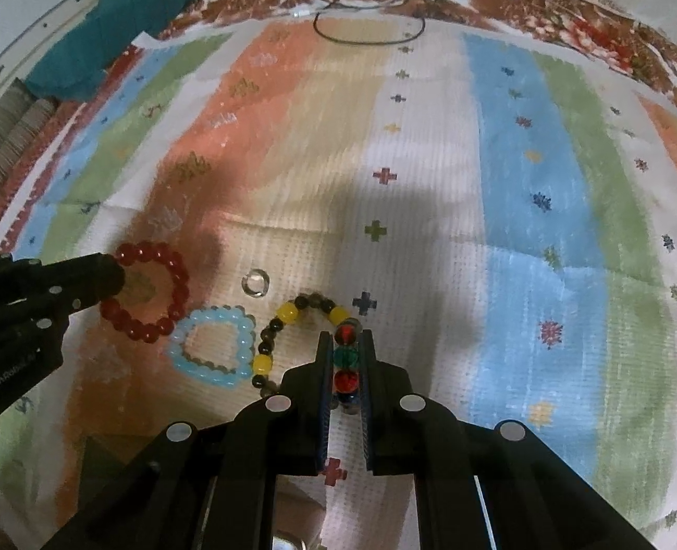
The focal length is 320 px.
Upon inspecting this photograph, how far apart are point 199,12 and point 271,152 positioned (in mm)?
587

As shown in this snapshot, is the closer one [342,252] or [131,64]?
[342,252]

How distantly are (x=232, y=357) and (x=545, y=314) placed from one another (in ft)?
0.743

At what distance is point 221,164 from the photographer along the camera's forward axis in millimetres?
287

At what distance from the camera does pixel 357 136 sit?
284 mm

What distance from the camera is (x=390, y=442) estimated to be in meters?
0.071

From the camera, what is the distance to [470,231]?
0.228 meters

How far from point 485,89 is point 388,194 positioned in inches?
8.18

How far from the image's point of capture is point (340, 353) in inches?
4.77

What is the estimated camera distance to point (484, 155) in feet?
0.855

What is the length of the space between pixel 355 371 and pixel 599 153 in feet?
1.203

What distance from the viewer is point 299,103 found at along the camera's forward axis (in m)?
0.313

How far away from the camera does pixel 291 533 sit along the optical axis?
15.5cm

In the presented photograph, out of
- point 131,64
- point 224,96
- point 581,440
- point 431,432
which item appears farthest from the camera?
point 131,64

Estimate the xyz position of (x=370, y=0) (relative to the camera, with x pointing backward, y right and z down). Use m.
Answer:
(-0.430, 0.054, -0.508)

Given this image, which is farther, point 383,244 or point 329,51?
point 329,51

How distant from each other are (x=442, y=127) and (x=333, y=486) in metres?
0.317

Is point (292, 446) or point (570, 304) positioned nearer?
point (292, 446)

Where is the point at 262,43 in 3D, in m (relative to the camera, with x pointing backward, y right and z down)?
(-0.386, -0.120, -0.351)

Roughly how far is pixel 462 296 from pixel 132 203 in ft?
1.046

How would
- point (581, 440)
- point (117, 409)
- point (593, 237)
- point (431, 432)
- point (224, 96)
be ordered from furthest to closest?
point (224, 96) > point (593, 237) > point (117, 409) > point (581, 440) > point (431, 432)

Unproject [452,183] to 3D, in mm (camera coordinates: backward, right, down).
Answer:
(-250, 96, -77)

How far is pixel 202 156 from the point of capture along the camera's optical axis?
0.294m
